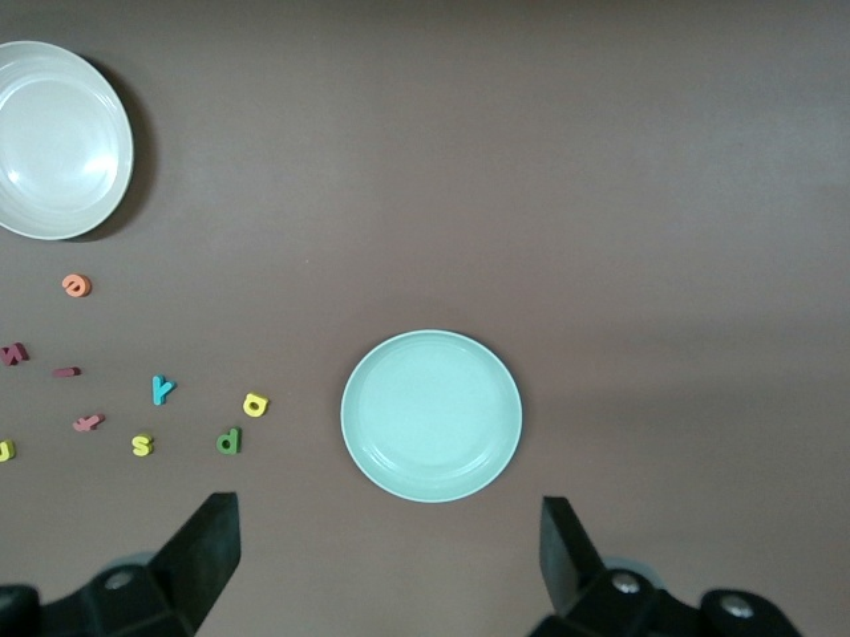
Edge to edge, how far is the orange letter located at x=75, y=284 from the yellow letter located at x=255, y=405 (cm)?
21.4

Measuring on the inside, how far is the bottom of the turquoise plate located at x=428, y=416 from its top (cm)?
1.8

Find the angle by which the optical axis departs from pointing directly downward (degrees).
10

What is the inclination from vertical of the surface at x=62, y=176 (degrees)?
90

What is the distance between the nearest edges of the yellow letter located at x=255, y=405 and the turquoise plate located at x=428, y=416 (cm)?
9.1

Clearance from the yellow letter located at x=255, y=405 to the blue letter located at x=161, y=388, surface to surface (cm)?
8.3

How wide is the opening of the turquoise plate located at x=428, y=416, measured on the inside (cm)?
18.9

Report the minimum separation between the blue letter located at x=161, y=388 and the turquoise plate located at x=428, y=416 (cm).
20.1

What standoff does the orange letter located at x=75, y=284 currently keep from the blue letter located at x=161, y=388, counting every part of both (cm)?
11.9

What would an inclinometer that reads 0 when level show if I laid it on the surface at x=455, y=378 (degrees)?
3

